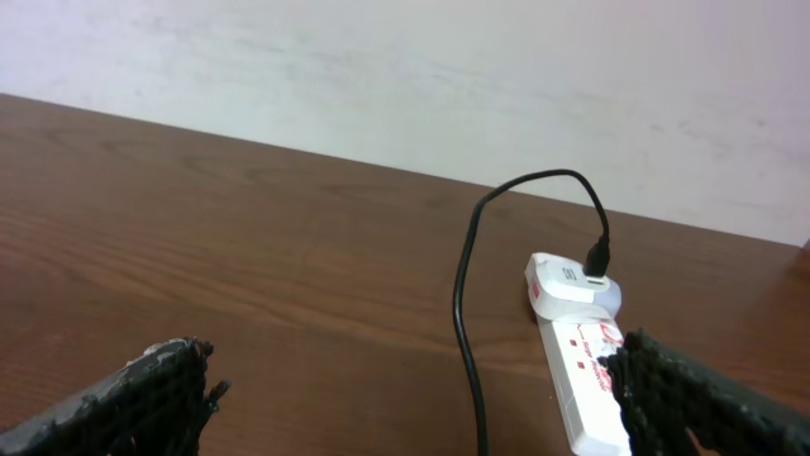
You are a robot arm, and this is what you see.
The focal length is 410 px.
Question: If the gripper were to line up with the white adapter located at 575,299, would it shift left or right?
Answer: I'm going with right.

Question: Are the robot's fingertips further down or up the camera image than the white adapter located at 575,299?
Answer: In the camera image, the robot's fingertips appear further down.

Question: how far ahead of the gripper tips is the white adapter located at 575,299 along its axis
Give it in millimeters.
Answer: Still 207 mm.

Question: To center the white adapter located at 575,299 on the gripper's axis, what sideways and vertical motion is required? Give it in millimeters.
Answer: You'd move 140 mm right and 121 mm down.

